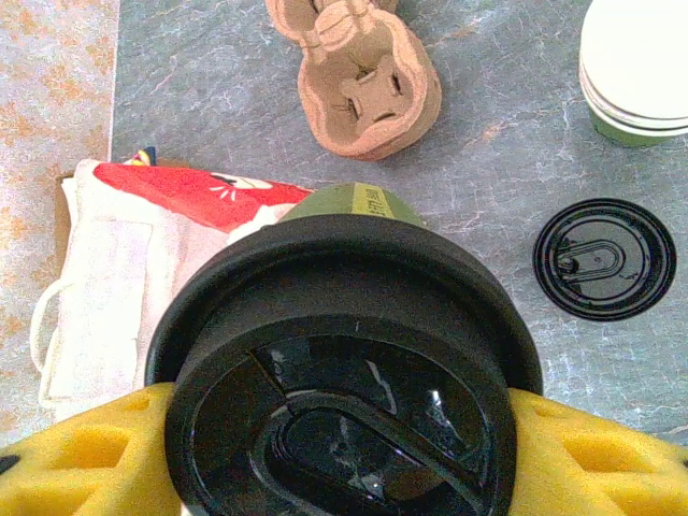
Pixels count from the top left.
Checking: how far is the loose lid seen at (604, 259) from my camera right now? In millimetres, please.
Its depth is about 314 mm.
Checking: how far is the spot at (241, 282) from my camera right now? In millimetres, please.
Its depth is about 82 mm.
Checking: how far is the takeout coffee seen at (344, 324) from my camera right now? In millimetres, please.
Its depth is about 69 mm.
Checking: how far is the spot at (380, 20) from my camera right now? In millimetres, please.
Its depth is about 332 mm.
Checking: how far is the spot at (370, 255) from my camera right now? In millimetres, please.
Its depth is about 80 mm.
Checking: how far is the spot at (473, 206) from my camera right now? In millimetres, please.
Its depth is about 387 mm.
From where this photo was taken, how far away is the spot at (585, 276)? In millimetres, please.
Depth: 319 mm.
